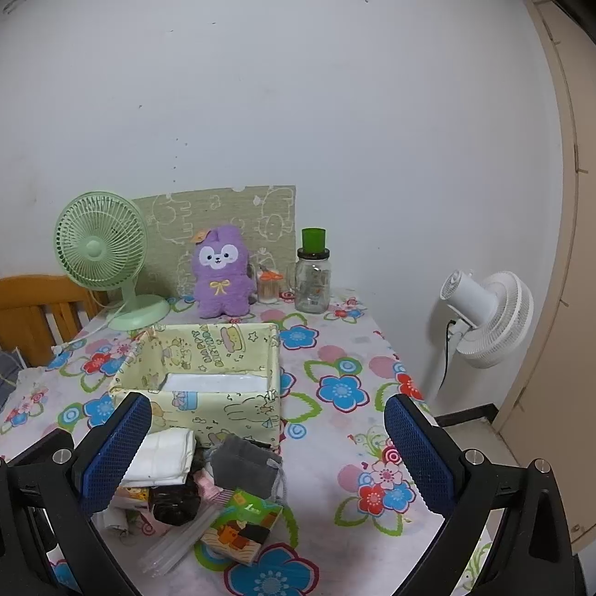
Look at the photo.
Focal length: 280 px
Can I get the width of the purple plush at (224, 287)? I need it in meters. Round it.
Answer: 0.12 m
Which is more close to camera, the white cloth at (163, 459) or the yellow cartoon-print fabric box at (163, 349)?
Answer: The white cloth, it seems.
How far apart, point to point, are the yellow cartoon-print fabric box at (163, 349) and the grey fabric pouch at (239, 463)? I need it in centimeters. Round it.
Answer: Estimated: 23 cm.
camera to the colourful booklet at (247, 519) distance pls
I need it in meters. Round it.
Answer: 0.21 m, roughly.
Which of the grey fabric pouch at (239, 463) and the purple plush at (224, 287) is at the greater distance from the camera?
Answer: Probably the purple plush.
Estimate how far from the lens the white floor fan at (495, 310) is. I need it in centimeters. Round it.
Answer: Roughly 56 cm from the viewpoint.
